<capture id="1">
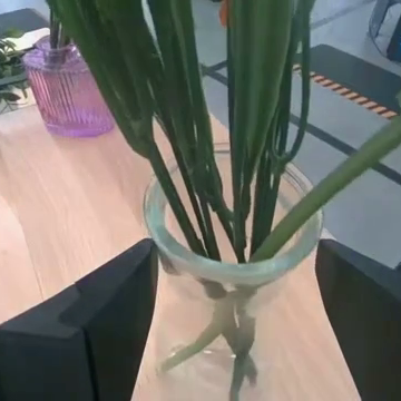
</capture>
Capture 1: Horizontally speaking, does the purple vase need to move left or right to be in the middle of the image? right
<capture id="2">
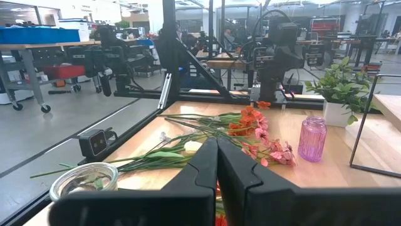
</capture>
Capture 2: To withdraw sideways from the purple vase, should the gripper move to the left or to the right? left
